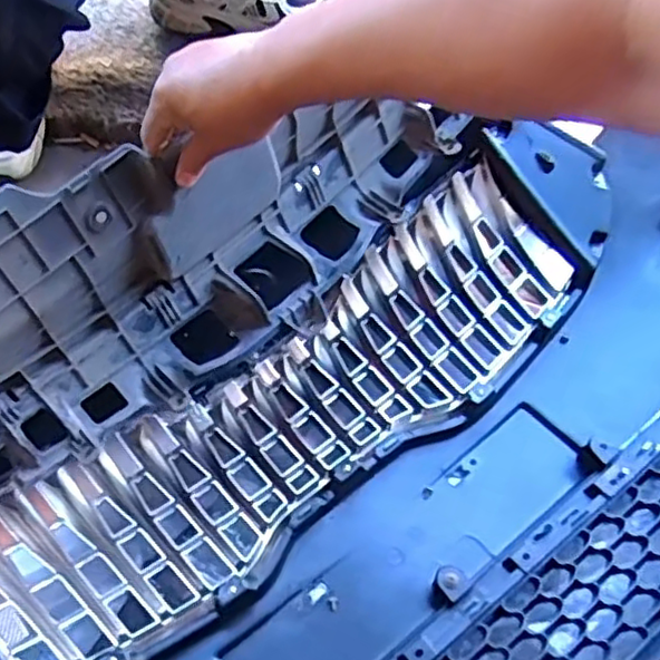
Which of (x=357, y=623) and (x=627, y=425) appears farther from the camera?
(x=627, y=425)

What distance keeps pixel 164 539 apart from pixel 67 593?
9.7 centimetres

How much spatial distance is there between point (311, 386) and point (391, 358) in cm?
9.2

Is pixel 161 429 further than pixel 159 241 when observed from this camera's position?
Yes

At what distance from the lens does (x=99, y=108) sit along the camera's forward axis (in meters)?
0.936

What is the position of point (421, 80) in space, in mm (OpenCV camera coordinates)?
(48, -135, 408)

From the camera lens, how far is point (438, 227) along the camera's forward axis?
814 millimetres

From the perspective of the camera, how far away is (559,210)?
832mm

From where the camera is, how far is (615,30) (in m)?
0.327

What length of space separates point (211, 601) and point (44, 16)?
1.732 ft

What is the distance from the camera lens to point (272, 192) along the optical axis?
26.30 inches

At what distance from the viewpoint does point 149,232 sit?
58.1 cm

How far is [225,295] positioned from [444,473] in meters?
0.275

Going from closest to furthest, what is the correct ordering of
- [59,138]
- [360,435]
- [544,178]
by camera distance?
[360,435] → [544,178] → [59,138]

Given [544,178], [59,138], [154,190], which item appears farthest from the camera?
[59,138]

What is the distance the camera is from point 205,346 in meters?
0.722

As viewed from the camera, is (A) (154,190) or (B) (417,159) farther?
(B) (417,159)

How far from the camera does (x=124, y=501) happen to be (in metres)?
0.649

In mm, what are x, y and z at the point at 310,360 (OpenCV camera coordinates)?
(-22, 31, 746)

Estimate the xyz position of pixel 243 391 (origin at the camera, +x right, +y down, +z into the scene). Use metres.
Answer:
(-0.087, 0.062, 0.719)

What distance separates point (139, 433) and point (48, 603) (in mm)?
170

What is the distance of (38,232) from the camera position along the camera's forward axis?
0.529 meters

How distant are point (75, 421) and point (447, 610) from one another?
0.358m
